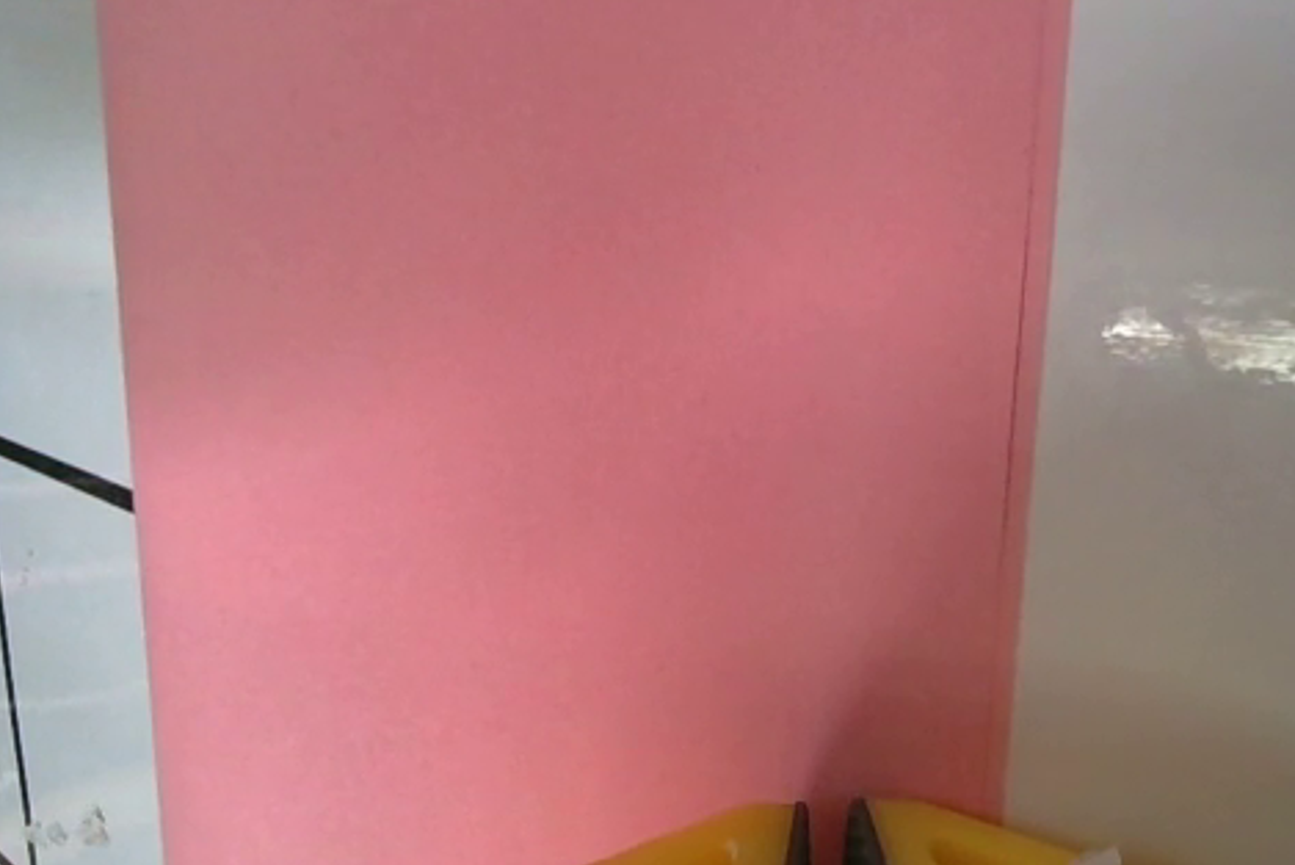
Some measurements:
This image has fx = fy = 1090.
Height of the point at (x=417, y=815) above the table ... 0 cm.
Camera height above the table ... 7 cm.
